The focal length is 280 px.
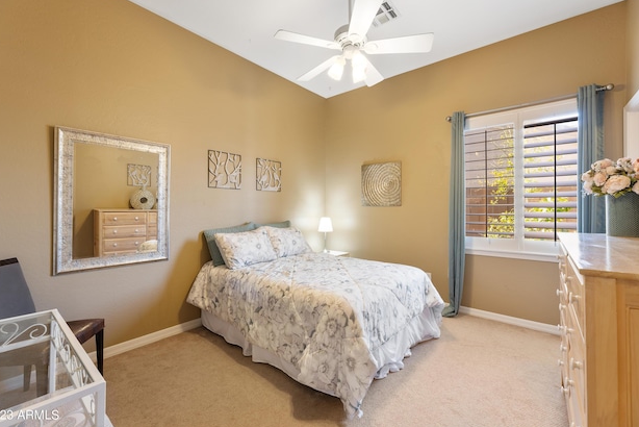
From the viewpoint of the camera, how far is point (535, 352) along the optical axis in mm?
2401

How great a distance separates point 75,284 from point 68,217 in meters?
0.54

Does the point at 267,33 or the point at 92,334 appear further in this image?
the point at 267,33

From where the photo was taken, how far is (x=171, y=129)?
2.72 m

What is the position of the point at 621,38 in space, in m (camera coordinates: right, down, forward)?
(2.62, -1.52, 2.44)

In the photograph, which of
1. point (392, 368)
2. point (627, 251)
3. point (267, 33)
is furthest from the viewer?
point (267, 33)

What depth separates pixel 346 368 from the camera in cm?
165

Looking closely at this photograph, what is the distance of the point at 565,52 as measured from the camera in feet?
8.76

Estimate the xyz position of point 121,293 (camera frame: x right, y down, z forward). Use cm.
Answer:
(-173, 70, 241)

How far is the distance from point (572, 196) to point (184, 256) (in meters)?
3.82

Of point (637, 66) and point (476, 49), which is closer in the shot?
point (637, 66)

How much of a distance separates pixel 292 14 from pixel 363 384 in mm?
3008

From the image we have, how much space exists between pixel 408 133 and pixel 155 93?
2.90 m

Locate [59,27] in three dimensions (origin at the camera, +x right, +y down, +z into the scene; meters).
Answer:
(-1.95, -1.39, 2.07)

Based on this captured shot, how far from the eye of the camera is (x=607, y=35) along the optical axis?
249 centimetres

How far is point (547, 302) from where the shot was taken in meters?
2.79

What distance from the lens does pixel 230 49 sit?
3.16 m

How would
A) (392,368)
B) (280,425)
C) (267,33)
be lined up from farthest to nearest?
(267,33)
(392,368)
(280,425)

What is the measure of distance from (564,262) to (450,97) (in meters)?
2.47

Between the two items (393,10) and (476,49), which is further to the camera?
(476,49)

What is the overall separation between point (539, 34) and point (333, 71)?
2.22 m

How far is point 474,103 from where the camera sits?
318 centimetres

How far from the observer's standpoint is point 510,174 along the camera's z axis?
2990 mm
